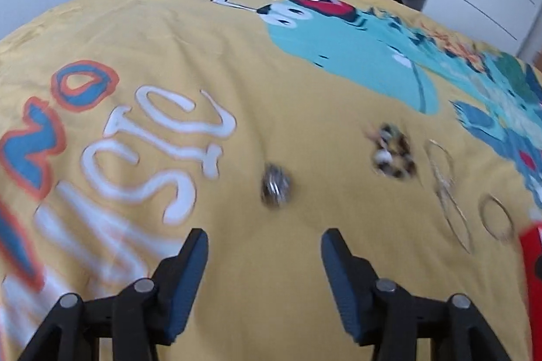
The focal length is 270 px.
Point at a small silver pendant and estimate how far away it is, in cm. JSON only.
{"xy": [275, 183], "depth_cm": 22.2}
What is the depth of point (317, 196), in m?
0.22
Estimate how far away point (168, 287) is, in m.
0.08
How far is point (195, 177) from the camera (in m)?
0.20
